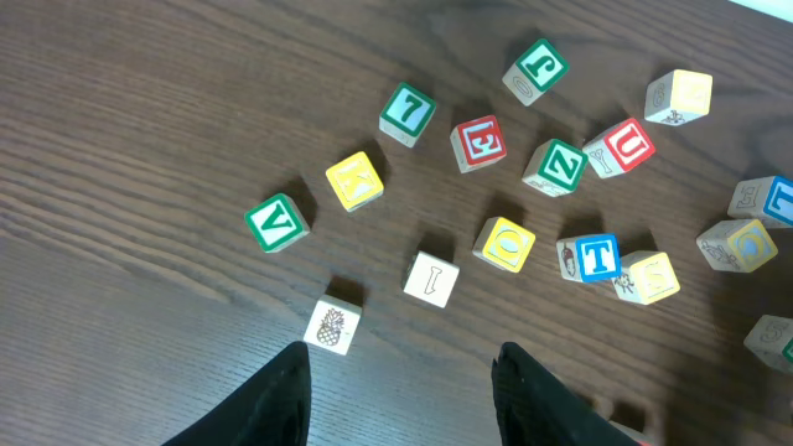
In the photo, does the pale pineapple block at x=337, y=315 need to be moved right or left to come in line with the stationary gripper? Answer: right
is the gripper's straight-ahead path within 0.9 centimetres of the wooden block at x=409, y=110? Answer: no
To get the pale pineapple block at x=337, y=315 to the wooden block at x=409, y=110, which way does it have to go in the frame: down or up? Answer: up
